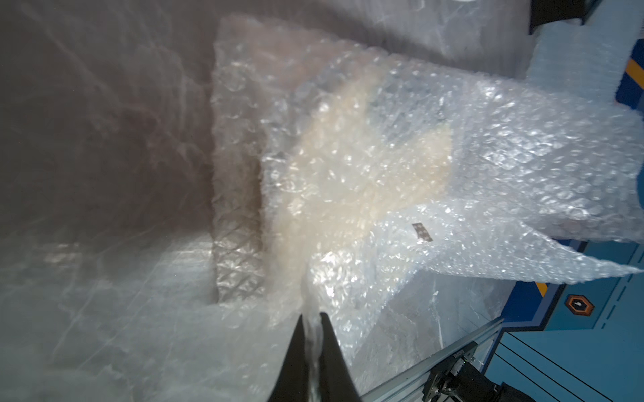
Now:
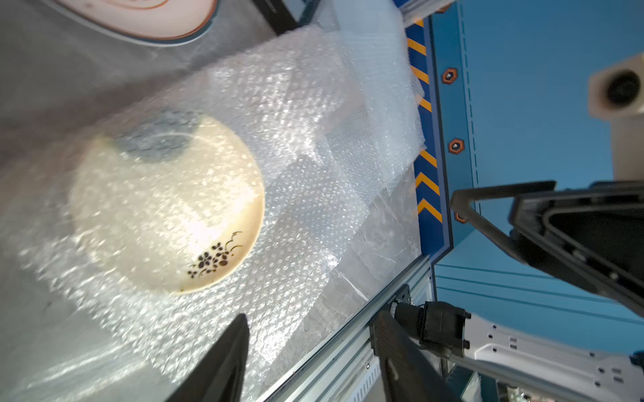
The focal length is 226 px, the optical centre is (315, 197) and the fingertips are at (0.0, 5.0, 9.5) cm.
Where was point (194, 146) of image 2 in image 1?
[414, 150]
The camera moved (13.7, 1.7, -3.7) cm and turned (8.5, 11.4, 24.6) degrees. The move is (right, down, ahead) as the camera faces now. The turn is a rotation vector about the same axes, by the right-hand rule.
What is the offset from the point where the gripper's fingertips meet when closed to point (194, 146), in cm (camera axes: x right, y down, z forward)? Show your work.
Same point in image 1: (414, 150)
Lens distortion: small
Without the rotation = (414, 150) rotated by (-8.5, -11.4, -24.6) degrees = (344, 160)
Shift in x = 344 - 194 = 150 px
Pixels from centre = 344 - 315 = 29 px
Depth = (focal length * move right - pixels from centre * move ahead) / shift = (226 * 13.7 - 29 * (-3.7)) / 150 = (3096.2 - (-107.3)) / 150 = 3203.5 / 150 = 21.4 cm
Right of the camera ~ -11.4 cm
Down from the camera ~ -4.5 cm
From the fingertips = (right, down, depth) - fingertips = (-11.4, -4.5, 21.4) - (0.0, 5.0, 9.5) = (-11.4, -9.5, 11.9) cm
Is that point where the fingertips would close? no
